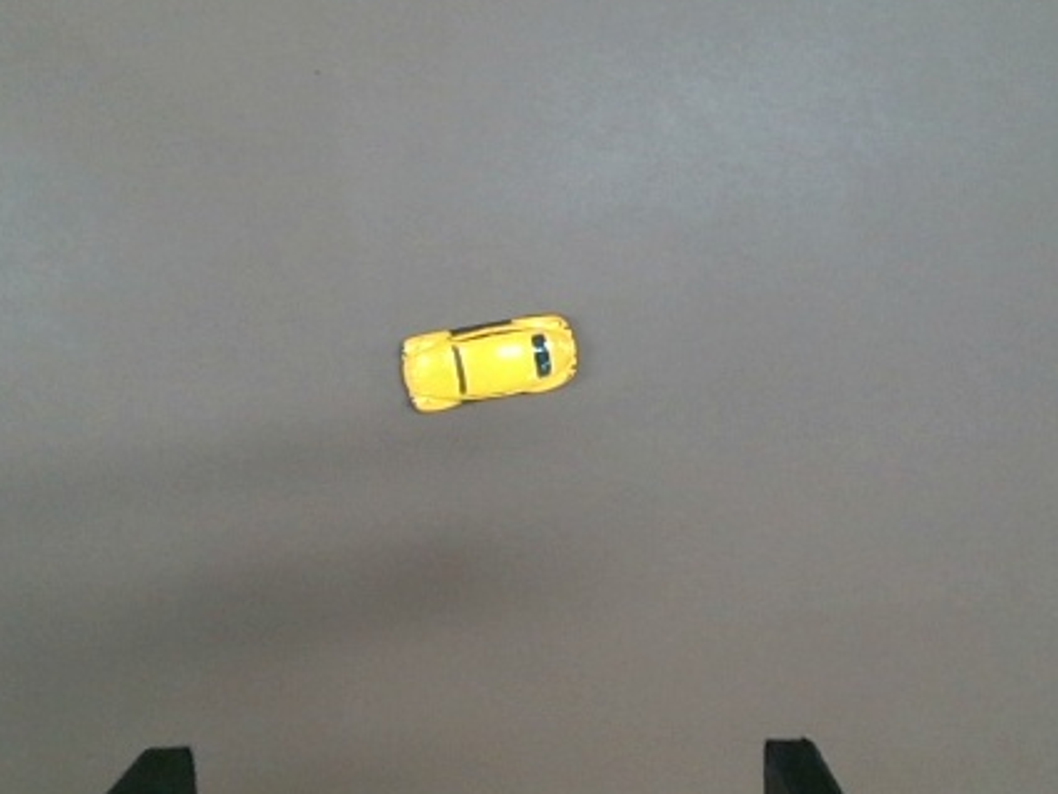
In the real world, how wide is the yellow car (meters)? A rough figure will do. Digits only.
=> 0.04
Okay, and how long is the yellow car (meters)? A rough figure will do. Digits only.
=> 0.10
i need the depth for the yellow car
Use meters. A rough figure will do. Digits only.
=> 0.56
